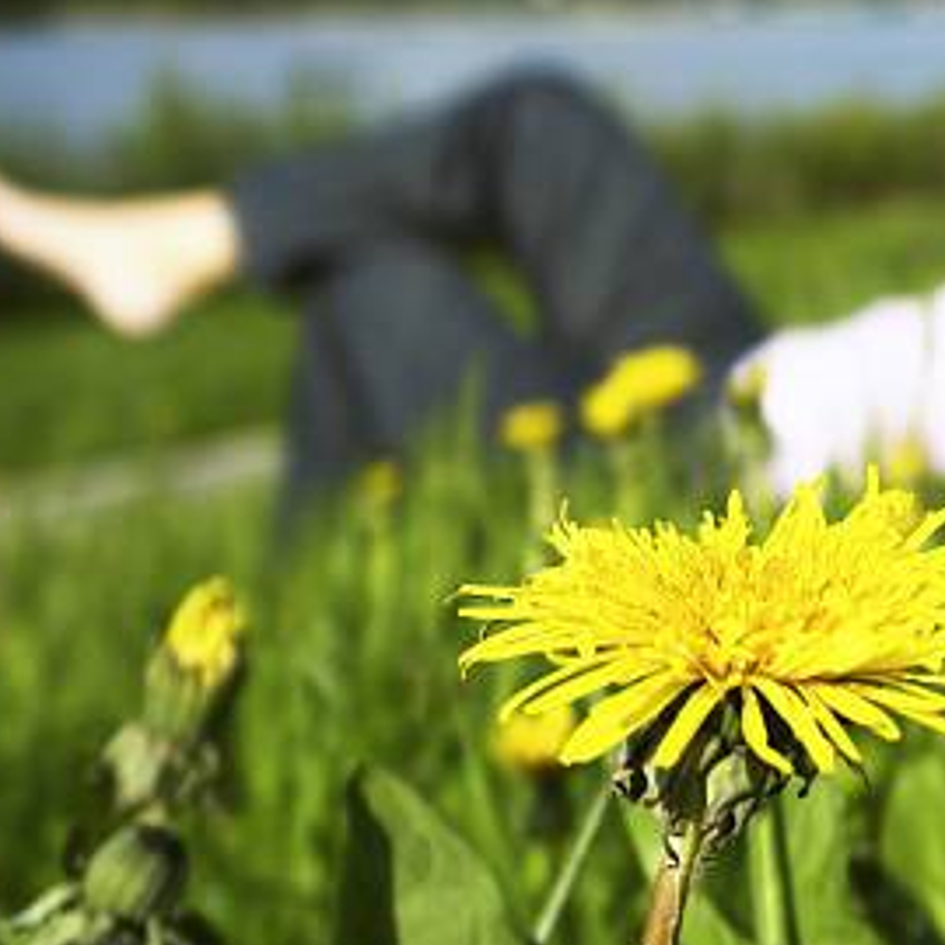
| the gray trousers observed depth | 267 cm. |
